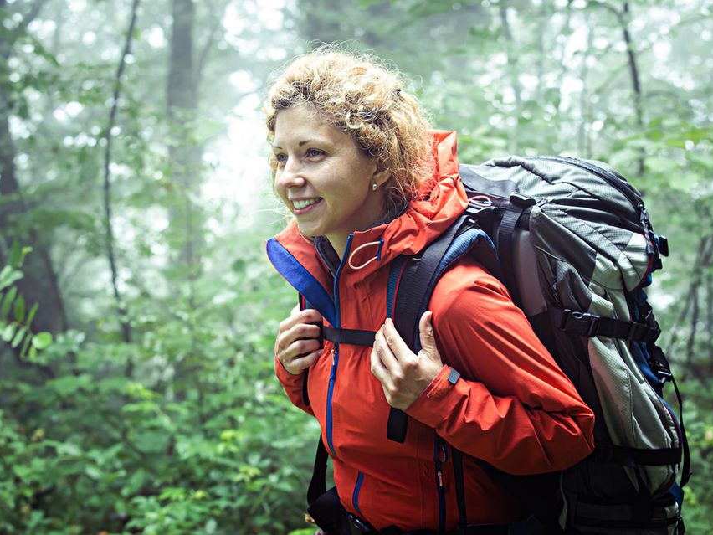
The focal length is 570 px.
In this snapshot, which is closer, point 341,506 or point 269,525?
point 341,506

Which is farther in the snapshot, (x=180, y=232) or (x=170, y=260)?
(x=170, y=260)

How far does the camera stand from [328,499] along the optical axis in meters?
2.02

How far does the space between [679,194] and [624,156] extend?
2.00m

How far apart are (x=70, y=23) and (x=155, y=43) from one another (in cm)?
439

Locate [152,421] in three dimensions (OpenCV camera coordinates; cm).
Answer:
(-138, 105, 389)

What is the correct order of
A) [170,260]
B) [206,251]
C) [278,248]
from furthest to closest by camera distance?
[170,260] > [206,251] > [278,248]

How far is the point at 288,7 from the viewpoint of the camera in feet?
43.6

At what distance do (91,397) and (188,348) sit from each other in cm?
110

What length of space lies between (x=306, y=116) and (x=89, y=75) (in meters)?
4.55

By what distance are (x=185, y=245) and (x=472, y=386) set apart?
4815 millimetres

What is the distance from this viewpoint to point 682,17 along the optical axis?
3.98 m

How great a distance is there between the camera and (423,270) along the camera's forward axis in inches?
62.2

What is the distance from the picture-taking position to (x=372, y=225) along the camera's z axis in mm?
1832

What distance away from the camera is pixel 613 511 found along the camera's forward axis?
1.66 m

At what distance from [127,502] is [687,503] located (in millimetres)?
3703

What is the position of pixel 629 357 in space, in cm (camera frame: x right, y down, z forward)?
(80, 27, 164)

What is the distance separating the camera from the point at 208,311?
15.2ft

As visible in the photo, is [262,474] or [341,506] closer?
[341,506]

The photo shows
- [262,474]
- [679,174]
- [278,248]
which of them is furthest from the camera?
[262,474]

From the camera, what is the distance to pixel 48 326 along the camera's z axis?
743 cm

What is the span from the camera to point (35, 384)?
6315mm

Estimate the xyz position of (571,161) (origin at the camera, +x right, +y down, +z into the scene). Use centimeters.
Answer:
(73, -36, 190)
